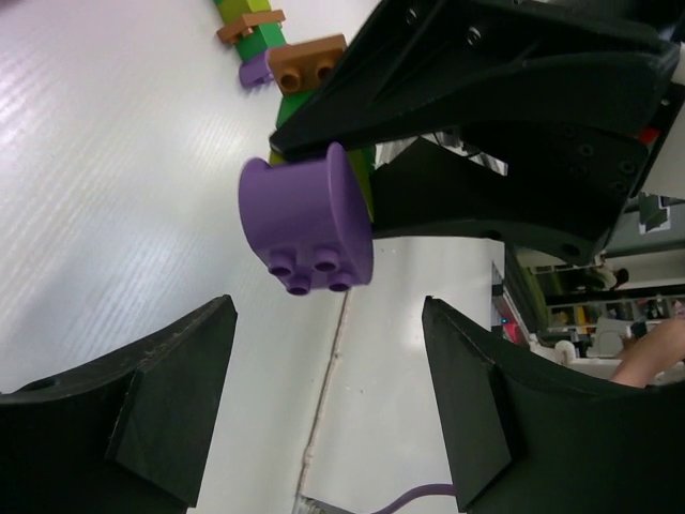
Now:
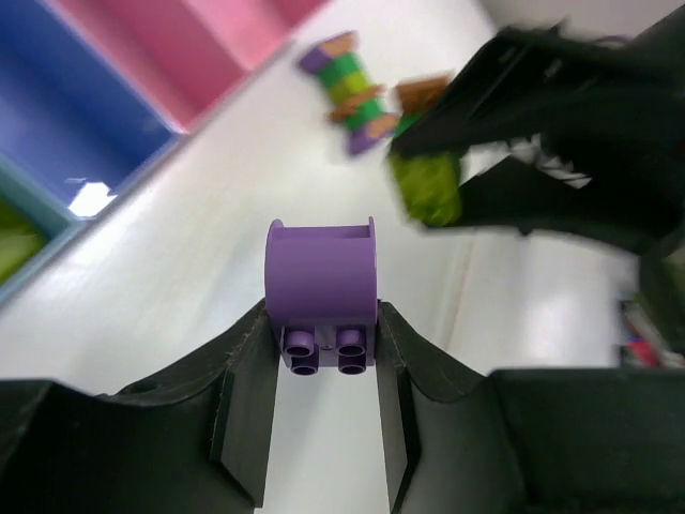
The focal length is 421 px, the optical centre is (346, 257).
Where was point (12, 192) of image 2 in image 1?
out of view
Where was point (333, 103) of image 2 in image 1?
[221, 19]
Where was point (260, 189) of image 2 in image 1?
[123, 97]
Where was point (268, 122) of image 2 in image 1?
[137, 18]
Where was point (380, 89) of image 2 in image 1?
[280, 16]
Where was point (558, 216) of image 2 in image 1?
moved
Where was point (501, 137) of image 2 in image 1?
moved
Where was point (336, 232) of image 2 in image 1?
moved
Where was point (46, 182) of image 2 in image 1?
out of view
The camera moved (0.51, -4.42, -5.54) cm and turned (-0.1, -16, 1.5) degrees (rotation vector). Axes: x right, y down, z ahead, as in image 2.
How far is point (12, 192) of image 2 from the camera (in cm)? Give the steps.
In image 1: out of view, so can't triangulate
Depth by eye ≈ 21.0 cm
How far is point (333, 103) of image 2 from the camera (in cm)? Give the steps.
In image 1: (221, 19)
Lens distortion: small
With the camera's turn undone = (221, 19) rotated by (0.1, 16, -1.5) degrees = (336, 30)
Shift in y = 30 - 103 = -73 px
Pixels from centre = 30 - 257 = -227 px
Depth = (focal length · move down - pixels from centre · move ahead) / shift = (421 · (-4.42) - (-227) · (-5.54)) / (-73) = (-1860.82 - 1257.58) / (-73) = -3118.4 / (-73) = 42.7 cm
